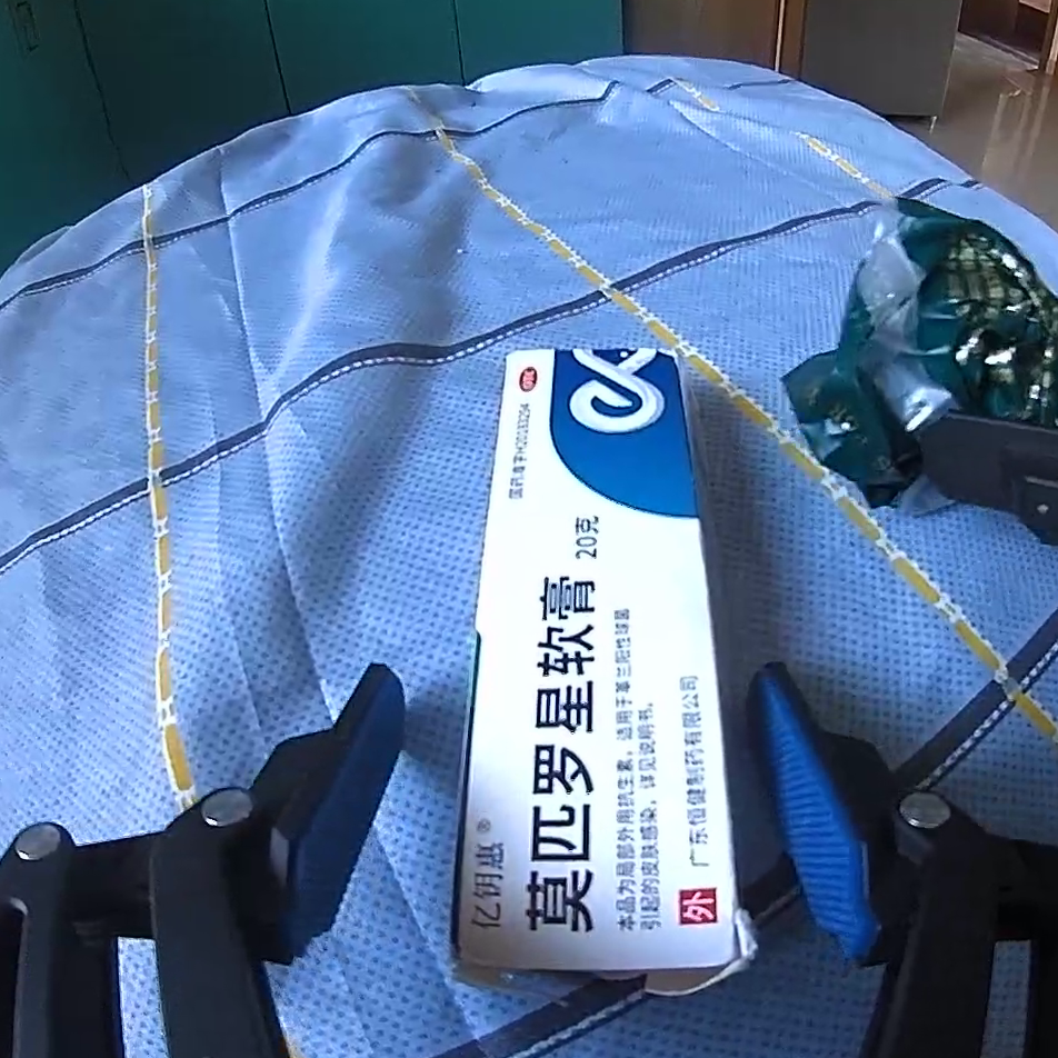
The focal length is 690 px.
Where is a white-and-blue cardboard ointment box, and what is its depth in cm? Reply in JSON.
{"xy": [597, 860], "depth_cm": 8.7}
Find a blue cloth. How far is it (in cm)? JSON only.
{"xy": [325, 289], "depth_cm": 21.1}
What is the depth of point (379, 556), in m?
0.149
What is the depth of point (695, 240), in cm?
23.3
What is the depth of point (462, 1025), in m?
0.087
